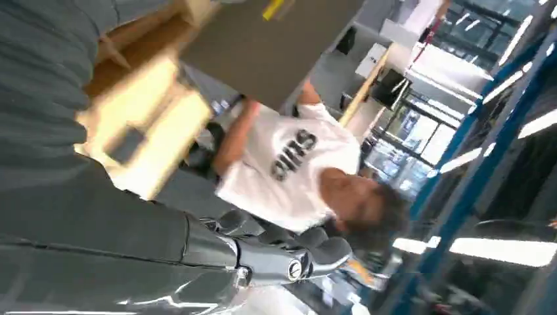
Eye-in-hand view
Is point x=311, y=186 further back in the scene than point x=247, y=25?

Yes.

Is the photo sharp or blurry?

Blurry, as if from motion

How much more remote from the camera is the spot @ x=295, y=165 than point x=263, y=28?

I'd say 38.8 cm.

Give me the direct distance from point x=267, y=26 to the spot @ x=295, y=165.

It's about 46.5 cm.

From the camera, how far is point x=311, y=146?

87.5 cm or so.

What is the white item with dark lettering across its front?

A T-shirt

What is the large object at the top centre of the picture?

It is a flat, dark grey-brown panel or box with a small yellow mark on it.

